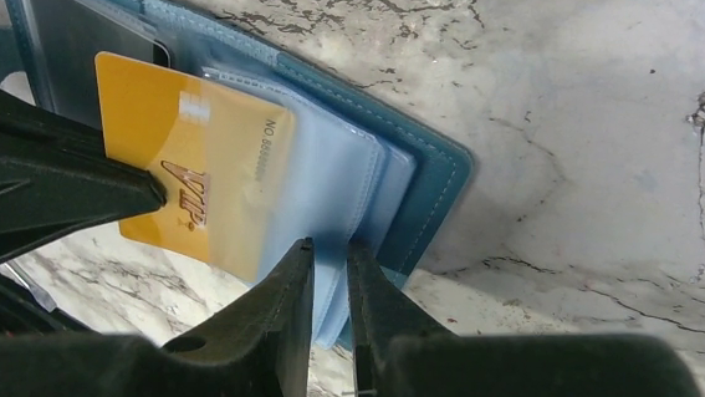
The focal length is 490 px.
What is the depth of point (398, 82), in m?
0.118
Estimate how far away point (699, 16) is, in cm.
8.2
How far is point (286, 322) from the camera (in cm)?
8.7
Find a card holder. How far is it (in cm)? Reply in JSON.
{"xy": [193, 39], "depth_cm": 13.6}
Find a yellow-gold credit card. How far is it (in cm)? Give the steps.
Pixel: (215, 142)
Edge pixels: (105, 144), (278, 195)
Apparent span = sqrt((278 - 105)**2 + (195 - 144)**2) = 180 px
Real span ~ 5.4 cm
Depth = focal length * real span / apparent span = 490 * 5.4 / 180 = 14.7 cm
